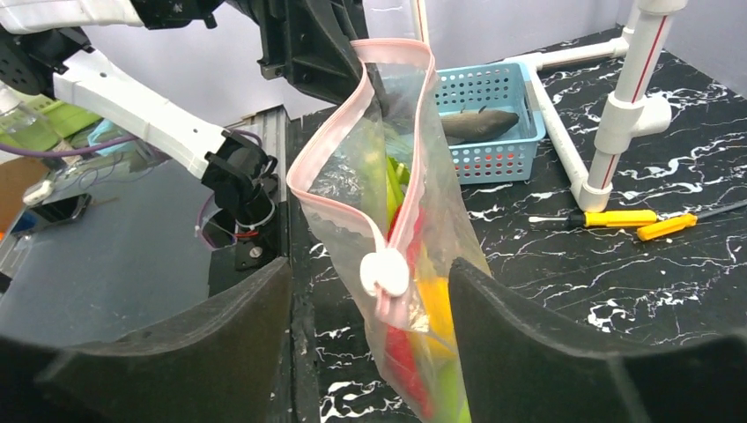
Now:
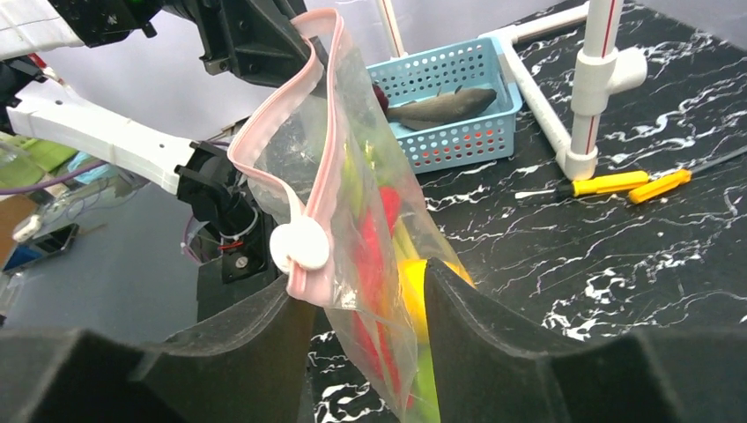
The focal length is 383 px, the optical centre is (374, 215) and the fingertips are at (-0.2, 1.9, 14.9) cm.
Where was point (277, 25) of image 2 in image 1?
[337, 44]
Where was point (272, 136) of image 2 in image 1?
[330, 155]
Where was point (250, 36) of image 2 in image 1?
[308, 48]
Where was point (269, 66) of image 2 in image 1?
[323, 79]
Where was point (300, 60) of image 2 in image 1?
[354, 80]
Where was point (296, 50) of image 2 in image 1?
[351, 70]
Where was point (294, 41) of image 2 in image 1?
[351, 62]
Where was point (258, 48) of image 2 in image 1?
[315, 62]
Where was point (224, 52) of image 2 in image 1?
[281, 59]
